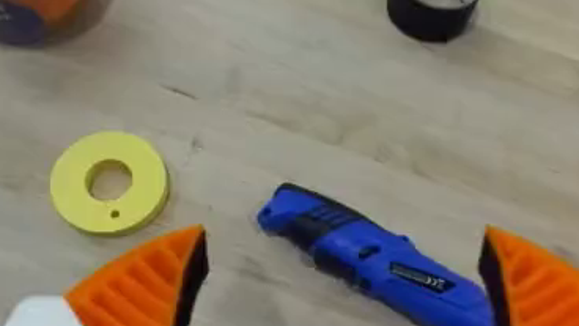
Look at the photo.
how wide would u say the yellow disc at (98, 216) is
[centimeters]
9.0
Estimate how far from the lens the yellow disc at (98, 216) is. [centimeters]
44.8
